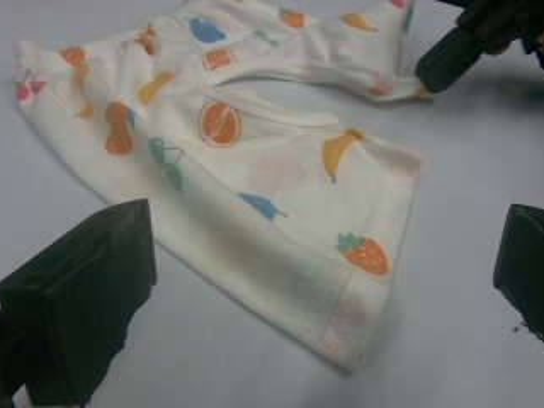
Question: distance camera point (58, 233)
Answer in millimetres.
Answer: 171 mm

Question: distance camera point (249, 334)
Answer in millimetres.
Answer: 145 mm

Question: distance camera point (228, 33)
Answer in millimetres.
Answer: 331 mm

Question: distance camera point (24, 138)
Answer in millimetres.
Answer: 215 mm

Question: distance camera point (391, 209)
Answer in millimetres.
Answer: 197 mm

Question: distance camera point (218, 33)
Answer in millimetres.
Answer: 325 mm

